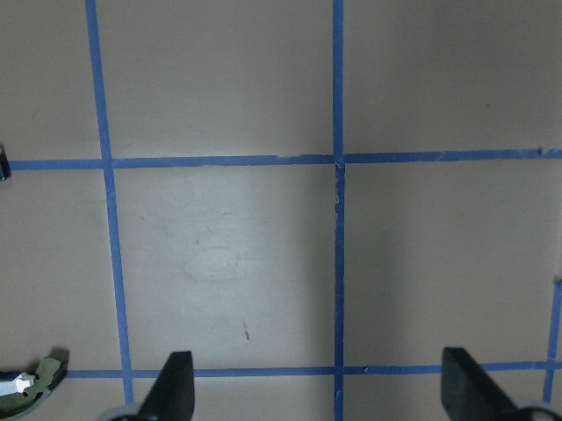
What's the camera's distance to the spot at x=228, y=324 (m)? about 0.455 meters
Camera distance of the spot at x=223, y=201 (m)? about 0.430 meters
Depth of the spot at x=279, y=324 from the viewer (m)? about 0.456 meters
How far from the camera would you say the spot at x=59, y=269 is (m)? about 0.443 meters
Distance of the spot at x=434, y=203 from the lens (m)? about 0.430 meters
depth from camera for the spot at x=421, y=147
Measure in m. about 0.420 meters
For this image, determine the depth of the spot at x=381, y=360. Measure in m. about 0.464 meters
